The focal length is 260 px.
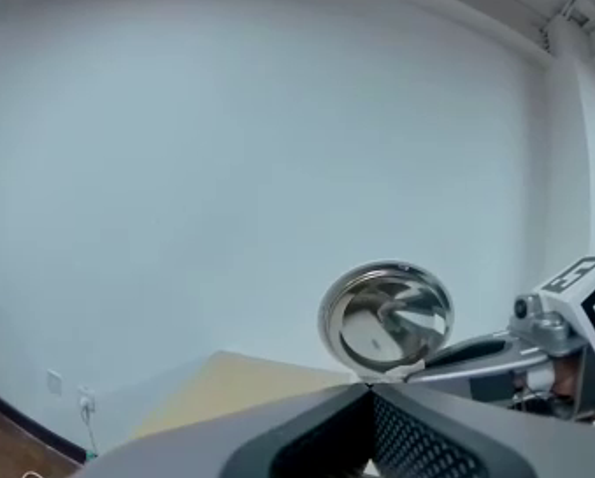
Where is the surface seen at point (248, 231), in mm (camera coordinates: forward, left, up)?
(911, 167, 27)

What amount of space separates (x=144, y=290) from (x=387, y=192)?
931 millimetres

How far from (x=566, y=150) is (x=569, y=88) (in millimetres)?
352

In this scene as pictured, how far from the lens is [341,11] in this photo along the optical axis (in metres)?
0.967

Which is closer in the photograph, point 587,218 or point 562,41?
point 587,218

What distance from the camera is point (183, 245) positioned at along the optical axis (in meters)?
0.913

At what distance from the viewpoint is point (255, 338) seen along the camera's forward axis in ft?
2.913

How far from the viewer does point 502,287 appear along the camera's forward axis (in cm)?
86.9

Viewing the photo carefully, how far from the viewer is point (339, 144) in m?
0.924

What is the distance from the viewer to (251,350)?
890 millimetres

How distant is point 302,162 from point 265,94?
310 millimetres

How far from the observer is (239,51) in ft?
3.154

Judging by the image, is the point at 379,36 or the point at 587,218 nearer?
the point at 587,218

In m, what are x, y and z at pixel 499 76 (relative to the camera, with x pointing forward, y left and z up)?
(0.935, -0.939, 0.819)

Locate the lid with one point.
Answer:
[388, 317]

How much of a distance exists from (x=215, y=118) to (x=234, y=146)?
0.140 meters

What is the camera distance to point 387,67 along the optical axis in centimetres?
94.2
